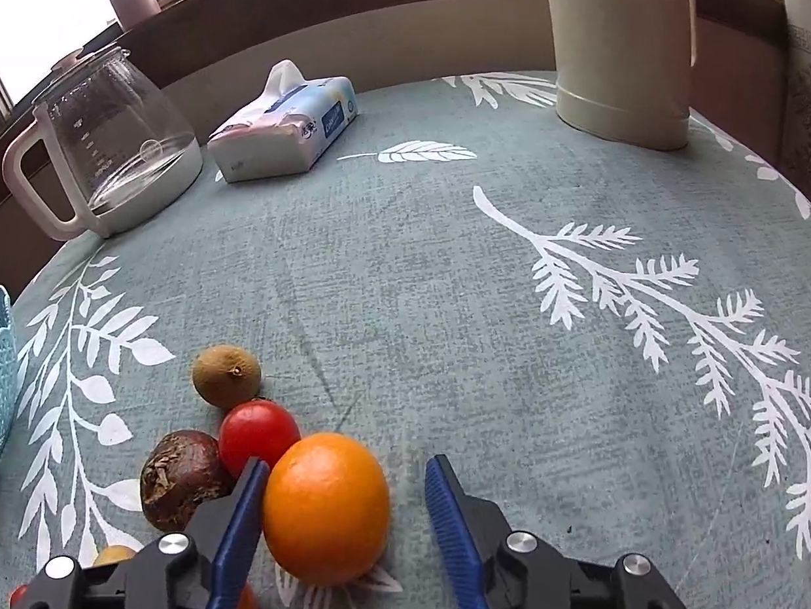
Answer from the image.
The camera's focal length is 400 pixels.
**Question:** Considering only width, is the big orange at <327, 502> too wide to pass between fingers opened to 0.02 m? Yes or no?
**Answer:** yes

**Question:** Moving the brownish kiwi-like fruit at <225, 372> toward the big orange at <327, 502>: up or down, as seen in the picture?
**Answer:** down

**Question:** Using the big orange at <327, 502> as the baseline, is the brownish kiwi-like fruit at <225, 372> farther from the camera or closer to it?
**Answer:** farther

